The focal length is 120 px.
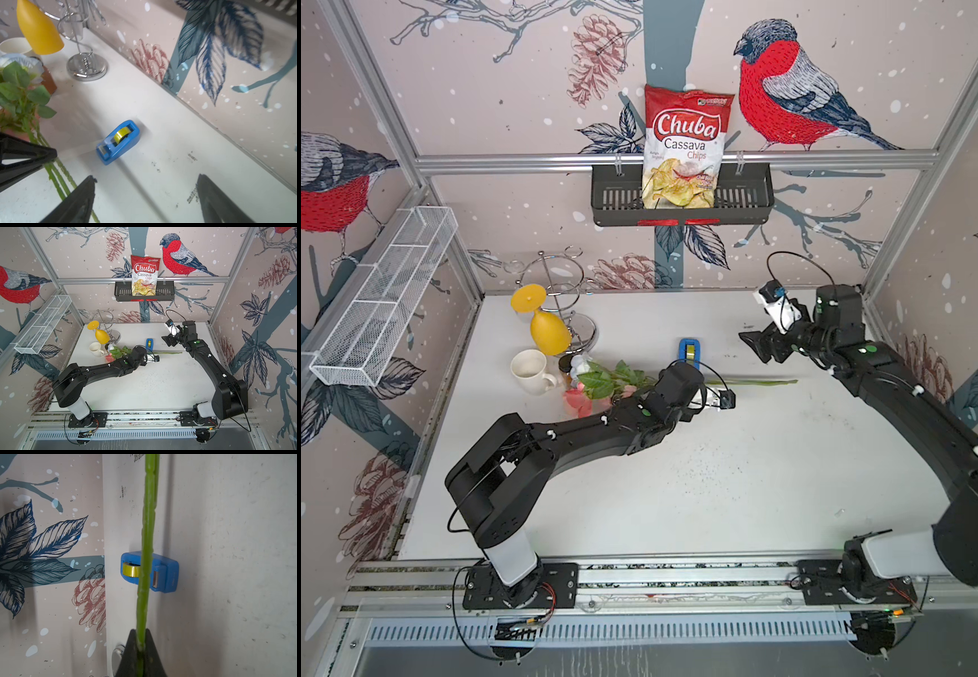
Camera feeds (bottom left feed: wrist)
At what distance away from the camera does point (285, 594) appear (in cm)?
12.7

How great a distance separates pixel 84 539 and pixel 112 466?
246mm

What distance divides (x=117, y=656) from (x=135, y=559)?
1.051 ft

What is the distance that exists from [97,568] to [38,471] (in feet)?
1.113

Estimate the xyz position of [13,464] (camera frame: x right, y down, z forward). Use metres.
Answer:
(-0.378, -0.263, 0.316)

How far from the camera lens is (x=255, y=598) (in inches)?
5.64

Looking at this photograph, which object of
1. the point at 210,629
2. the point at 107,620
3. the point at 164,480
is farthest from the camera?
the point at 107,620

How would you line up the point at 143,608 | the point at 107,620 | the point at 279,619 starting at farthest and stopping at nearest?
the point at 107,620, the point at 279,619, the point at 143,608

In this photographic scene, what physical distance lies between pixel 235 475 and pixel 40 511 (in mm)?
495

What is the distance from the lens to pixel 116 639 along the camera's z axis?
0.433 m

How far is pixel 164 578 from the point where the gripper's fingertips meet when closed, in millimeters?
115

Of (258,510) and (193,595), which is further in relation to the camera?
(193,595)

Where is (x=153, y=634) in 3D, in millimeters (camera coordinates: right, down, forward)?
(10, 140, 276)

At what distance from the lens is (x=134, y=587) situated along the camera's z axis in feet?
1.046

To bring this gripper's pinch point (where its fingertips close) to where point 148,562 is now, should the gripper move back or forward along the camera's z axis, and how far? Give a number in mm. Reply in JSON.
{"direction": "back", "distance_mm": 22}

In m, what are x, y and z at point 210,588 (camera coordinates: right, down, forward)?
(0.083, 0.029, 0.178)

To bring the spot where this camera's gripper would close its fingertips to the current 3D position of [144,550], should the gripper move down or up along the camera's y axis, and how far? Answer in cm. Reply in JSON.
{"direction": "up", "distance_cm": 5.7}

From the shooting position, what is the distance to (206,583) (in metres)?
0.182

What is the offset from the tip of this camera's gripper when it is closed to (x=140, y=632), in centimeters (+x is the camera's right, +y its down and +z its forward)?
(0.2, -1.1, -2.1)

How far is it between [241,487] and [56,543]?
1.606ft

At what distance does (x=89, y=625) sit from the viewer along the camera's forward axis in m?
0.503

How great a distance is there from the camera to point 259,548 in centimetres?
13.8

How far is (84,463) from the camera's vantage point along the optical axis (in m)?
0.424

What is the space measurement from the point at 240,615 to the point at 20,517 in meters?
0.552

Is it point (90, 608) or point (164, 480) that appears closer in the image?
point (164, 480)

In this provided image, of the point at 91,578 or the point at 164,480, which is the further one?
the point at 91,578

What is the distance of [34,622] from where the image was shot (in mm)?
389
